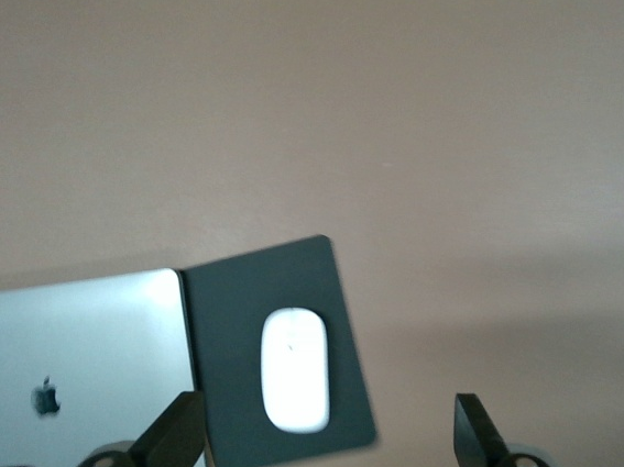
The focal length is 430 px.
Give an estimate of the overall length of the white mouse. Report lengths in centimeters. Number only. 11.8
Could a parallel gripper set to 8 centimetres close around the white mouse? Yes.
